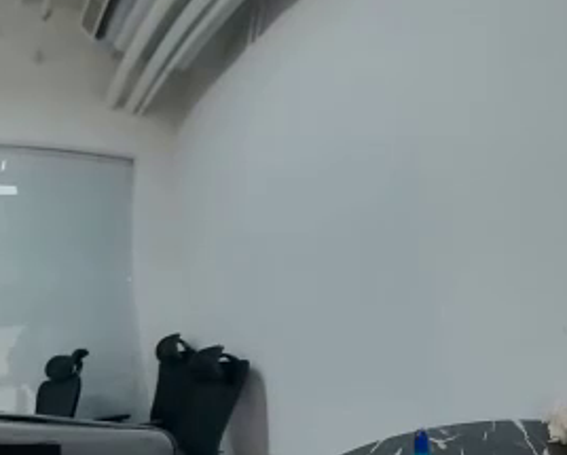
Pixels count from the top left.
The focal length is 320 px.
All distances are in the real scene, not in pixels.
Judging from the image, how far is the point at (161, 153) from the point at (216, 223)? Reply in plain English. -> The point at (161, 153) and the point at (216, 223) are 122.3 centimetres apart.
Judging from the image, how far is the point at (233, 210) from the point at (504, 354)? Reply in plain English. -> The point at (233, 210) and the point at (504, 354) are 150.3 centimetres apart.
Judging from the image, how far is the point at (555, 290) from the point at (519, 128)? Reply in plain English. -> The point at (555, 290) and the point at (519, 128) are 45.6 centimetres apart.
